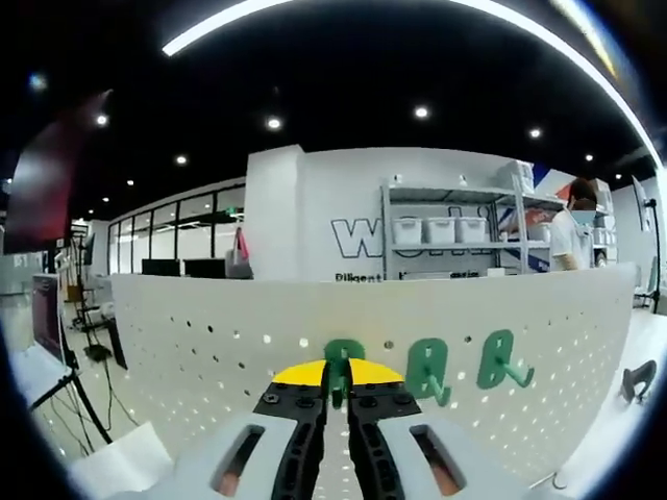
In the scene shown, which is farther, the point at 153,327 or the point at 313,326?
the point at 153,327

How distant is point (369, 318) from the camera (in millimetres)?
122

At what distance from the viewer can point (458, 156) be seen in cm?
240.4

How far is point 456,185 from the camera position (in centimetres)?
185.5

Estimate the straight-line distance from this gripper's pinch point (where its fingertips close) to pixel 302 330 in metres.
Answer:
0.034

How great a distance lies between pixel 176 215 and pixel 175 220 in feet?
0.351

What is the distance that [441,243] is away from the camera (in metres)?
1.871

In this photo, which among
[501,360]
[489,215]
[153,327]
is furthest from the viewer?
[489,215]

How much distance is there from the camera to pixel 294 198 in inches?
94.53

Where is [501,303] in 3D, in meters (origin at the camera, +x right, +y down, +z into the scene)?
(0.103, 0.029, 0.108)

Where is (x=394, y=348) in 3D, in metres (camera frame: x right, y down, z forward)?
(0.034, 0.054, 0.119)

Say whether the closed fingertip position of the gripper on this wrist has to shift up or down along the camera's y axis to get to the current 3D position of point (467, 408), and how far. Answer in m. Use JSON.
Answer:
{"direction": "down", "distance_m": 0.053}

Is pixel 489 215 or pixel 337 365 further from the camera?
pixel 489 215

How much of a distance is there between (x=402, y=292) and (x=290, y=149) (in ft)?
9.058

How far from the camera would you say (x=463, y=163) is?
239.1cm

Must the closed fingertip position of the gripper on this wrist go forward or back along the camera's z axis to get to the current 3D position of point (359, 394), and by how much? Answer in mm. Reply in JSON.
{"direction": "back", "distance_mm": 53}

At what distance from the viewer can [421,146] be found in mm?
2479

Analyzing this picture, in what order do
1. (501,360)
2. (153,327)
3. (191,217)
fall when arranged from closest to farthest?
1. (501,360)
2. (153,327)
3. (191,217)

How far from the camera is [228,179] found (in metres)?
3.275

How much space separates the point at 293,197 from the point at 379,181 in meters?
1.048

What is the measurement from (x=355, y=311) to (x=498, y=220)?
116.69 inches

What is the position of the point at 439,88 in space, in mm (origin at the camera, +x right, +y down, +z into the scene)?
(1127, -1870, 1693)

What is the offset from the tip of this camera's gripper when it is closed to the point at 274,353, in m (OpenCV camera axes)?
(-0.052, 0.008, 0.004)

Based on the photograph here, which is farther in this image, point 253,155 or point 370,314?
point 253,155

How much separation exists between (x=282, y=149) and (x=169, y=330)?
2757 millimetres

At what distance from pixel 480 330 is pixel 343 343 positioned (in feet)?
0.284

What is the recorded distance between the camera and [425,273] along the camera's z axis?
235.3 centimetres
